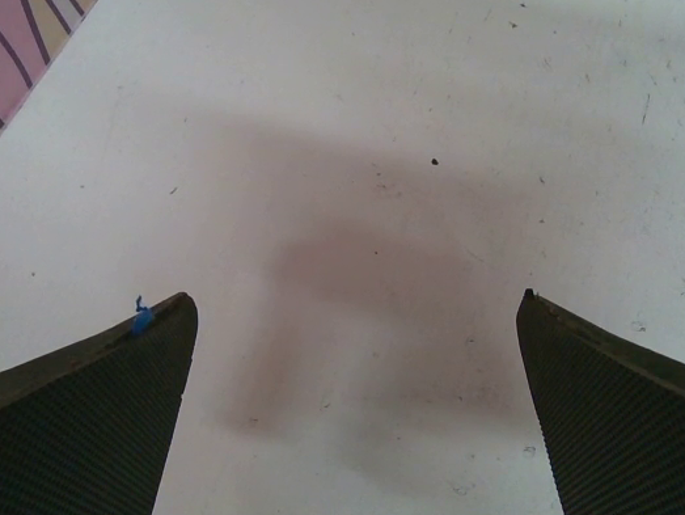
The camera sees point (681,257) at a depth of 184 mm.
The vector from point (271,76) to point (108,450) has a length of 183 mm.
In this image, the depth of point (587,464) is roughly 105 mm.
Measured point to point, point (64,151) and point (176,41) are 75 mm apart.
